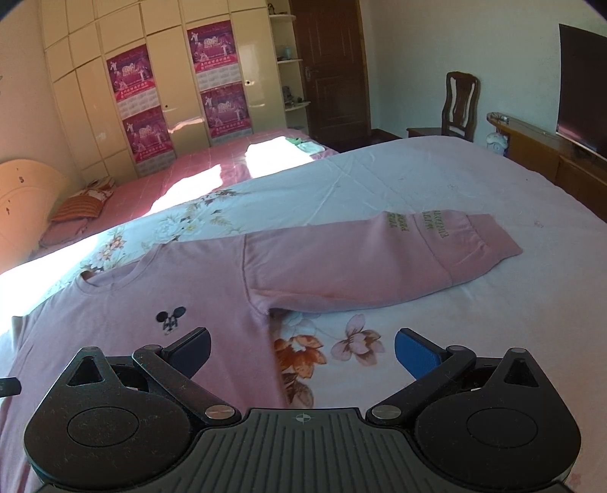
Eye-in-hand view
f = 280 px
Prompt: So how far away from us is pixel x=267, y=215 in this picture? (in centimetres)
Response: about 47.6 centimetres

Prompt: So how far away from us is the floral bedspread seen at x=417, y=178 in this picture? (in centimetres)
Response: about 50.0 centimetres

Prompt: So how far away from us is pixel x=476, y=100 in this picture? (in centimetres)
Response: about 166.5 centimetres

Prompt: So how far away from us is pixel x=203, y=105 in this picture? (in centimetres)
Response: about 208.4 centimetres

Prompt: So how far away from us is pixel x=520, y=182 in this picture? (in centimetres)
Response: about 44.6 centimetres

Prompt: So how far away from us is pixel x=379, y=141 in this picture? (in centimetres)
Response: about 296.0 centimetres

